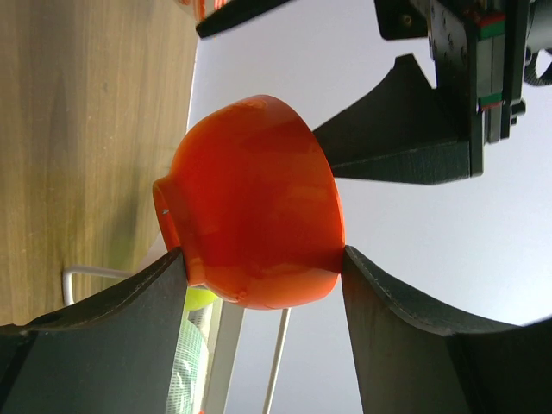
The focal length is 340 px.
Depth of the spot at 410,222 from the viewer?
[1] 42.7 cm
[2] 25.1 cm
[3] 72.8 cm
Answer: [3] 72.8 cm
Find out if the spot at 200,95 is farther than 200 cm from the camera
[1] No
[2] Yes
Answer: [1] No
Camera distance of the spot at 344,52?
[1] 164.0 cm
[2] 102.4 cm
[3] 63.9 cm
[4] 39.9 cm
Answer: [3] 63.9 cm
